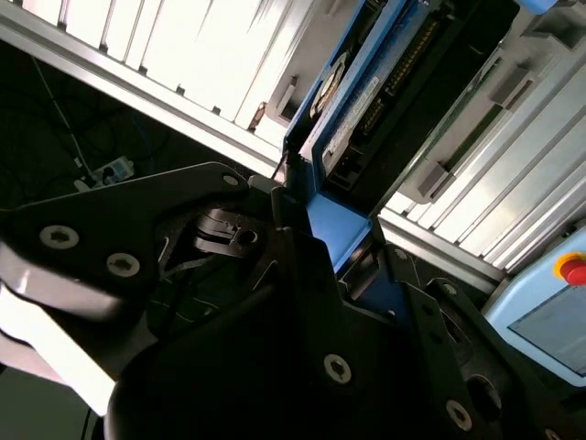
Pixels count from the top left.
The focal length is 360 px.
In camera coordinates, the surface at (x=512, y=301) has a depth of 431 mm.
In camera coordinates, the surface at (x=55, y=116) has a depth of 1209 mm.
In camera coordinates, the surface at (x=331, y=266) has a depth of 92 mm.
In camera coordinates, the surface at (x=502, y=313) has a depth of 442 mm.
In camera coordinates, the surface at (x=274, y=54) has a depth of 341 mm.
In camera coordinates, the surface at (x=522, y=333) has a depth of 460 mm.
